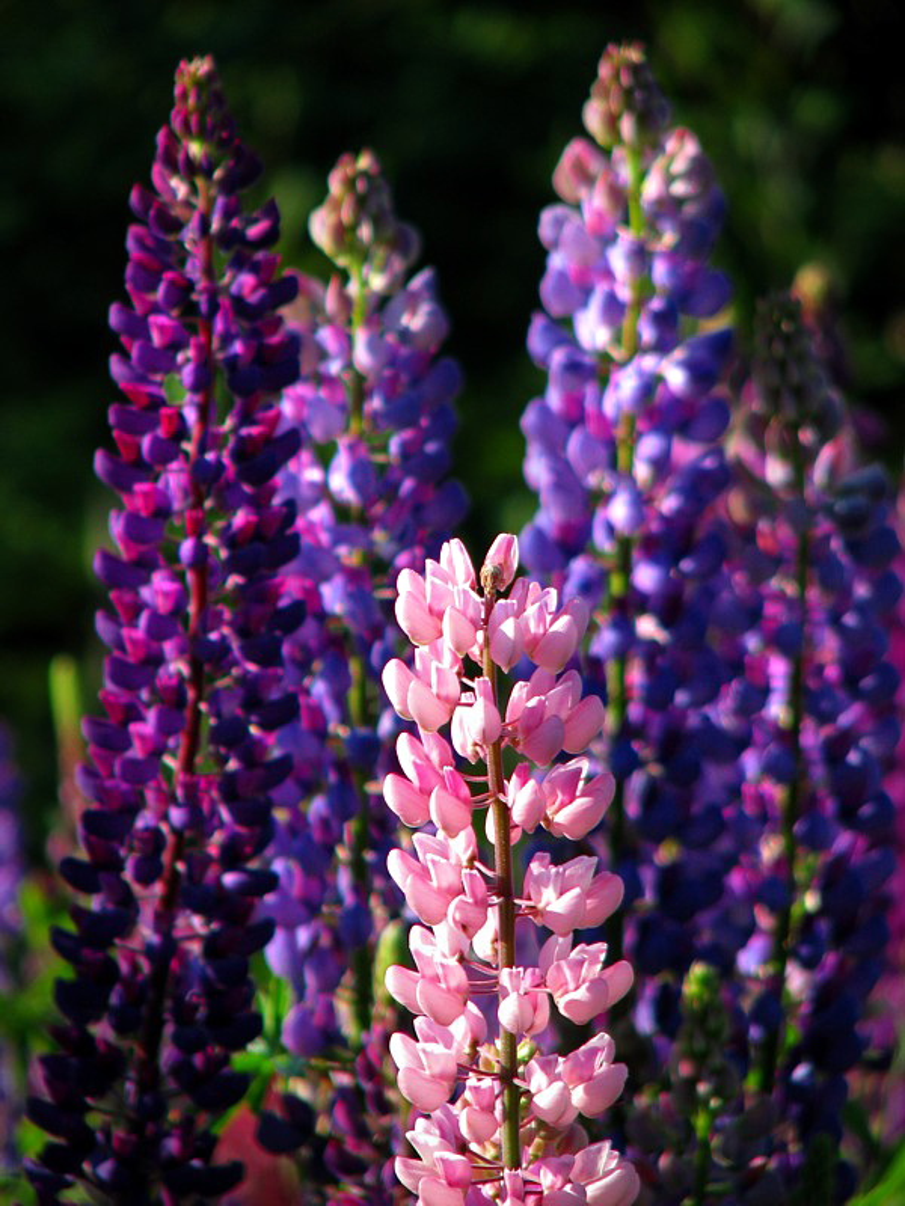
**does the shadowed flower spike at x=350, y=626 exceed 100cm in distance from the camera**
no

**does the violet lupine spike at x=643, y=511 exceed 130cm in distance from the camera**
no

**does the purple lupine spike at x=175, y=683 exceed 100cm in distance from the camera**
no

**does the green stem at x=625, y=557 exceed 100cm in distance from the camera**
no

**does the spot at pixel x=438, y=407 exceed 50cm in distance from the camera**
yes

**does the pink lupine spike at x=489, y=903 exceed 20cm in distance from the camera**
yes

